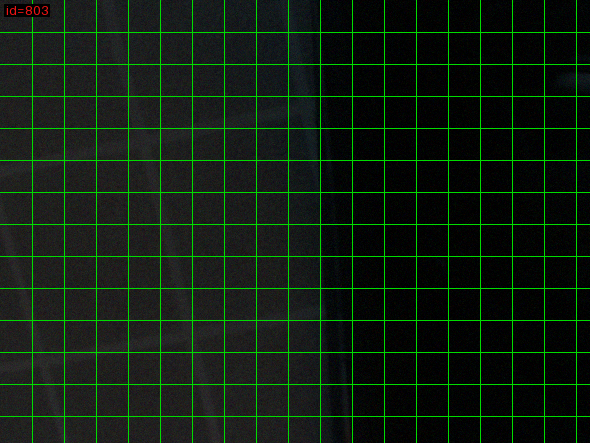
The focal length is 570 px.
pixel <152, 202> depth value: 13.9 centimeters
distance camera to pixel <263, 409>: 14.4 centimeters
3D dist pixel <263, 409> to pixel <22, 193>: 8.0 centimeters
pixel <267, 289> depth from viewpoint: 14.0 centimeters
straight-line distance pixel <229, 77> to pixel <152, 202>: 3.5 centimeters
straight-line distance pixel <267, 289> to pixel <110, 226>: 4.2 centimeters
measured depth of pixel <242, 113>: 13.4 centimeters
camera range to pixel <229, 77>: 13.4 centimeters
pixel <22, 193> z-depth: 14.1 centimeters
